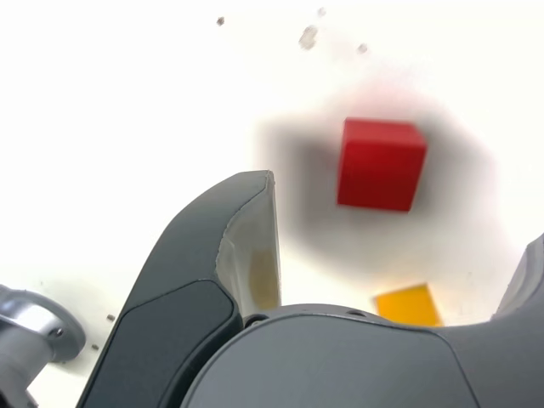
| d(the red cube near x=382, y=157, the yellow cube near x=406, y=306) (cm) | 14.1 |
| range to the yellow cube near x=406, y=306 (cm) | 25.3 |
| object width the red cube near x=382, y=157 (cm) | 4.1 |
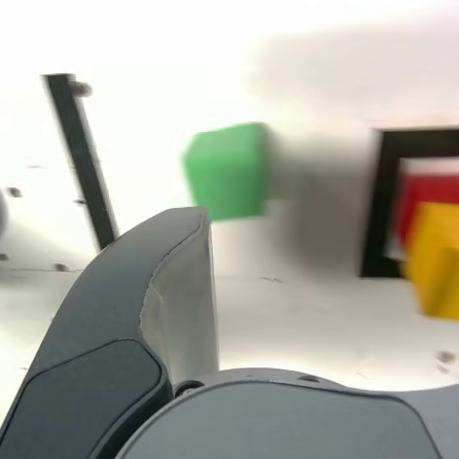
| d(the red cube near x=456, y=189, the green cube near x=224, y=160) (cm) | 12.5 |
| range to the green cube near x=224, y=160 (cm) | 20.3 |
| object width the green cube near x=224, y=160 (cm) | 4.2 |
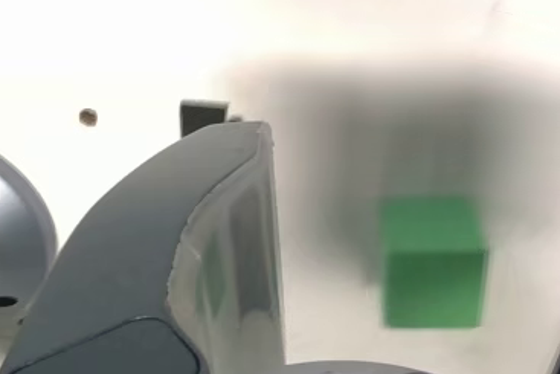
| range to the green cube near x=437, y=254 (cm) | 22.8 |
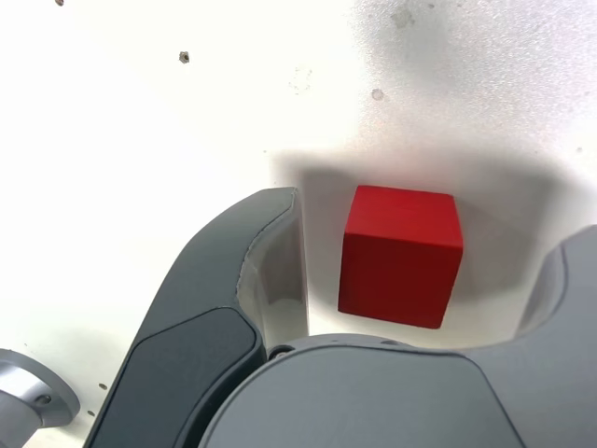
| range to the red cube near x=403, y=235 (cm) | 12.1 |
